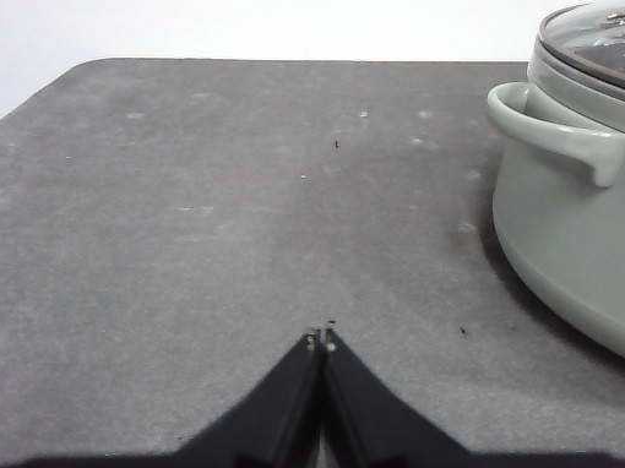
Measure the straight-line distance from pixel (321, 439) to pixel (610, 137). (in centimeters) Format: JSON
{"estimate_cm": 18.4}
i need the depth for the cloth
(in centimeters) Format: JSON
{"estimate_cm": null}
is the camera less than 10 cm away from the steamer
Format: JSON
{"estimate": false}
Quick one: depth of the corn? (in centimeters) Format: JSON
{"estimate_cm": null}
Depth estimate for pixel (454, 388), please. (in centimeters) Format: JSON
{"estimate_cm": 26.9}
